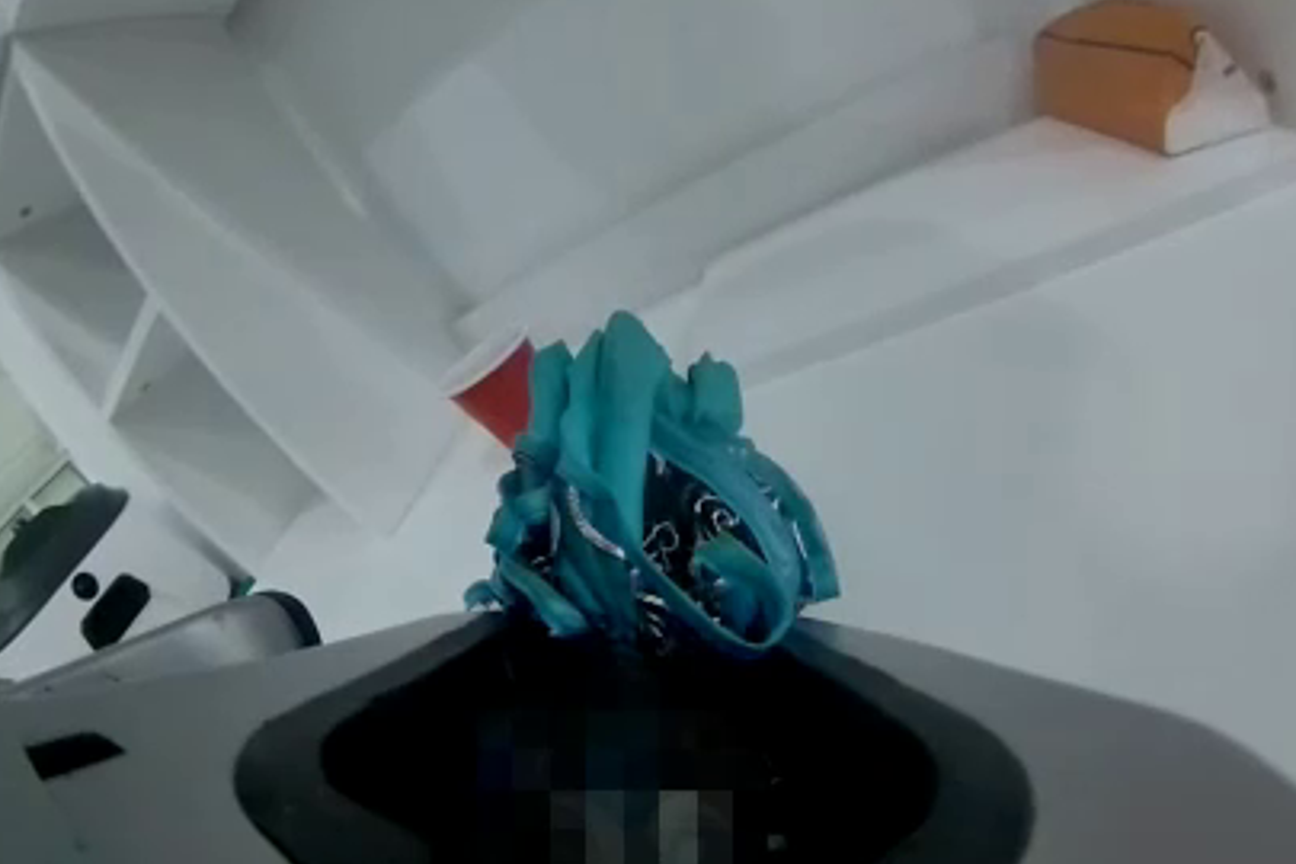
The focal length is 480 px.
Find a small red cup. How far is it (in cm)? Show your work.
Position in the image: (494, 379)
Edge pixels: (472, 417), (533, 356)
Size in the image = √((533 − 472)² + (417 − 356)²) = 86 px
True size ≈ 5.6 cm
Depth = focal length × true size ÷ size in the image = 480 × 5.6 ÷ 86 = 31.3 cm
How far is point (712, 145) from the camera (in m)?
0.397
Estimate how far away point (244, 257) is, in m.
0.327
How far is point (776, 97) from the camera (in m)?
0.368
